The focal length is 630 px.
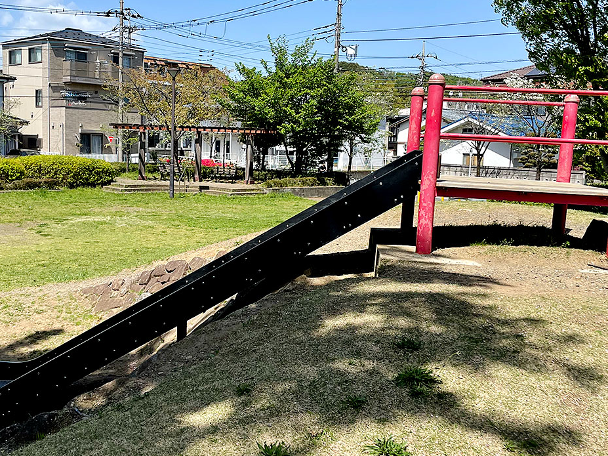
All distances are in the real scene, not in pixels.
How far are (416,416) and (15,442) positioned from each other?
2.39 meters

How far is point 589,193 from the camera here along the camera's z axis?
591 cm

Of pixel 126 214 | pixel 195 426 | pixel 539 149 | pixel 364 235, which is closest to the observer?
pixel 195 426

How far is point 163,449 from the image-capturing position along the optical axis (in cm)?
310

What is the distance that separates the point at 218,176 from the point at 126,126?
4566mm

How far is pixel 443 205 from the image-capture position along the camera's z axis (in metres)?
11.8

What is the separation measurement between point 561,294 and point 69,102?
137 ft

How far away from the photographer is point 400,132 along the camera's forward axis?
42907mm

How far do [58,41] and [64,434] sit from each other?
43.4 meters

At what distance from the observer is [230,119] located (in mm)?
28990

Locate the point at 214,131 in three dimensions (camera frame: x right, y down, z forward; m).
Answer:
(-3.63, -3.89, 25.08)

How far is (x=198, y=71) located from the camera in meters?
36.4

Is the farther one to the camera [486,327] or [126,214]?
[126,214]

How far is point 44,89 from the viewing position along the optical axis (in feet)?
138

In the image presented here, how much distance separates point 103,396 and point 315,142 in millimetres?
23504

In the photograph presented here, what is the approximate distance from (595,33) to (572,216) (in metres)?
7.63

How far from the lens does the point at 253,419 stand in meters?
3.25

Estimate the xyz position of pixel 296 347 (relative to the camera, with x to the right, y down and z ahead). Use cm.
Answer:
(-5, 76, 404)

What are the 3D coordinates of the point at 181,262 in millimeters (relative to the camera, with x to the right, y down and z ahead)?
(-1635, 462, 8286)

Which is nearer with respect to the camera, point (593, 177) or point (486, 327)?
point (486, 327)

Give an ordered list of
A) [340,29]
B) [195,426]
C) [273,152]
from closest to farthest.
[195,426], [340,29], [273,152]

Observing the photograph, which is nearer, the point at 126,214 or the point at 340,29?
the point at 126,214

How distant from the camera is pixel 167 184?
24791 mm
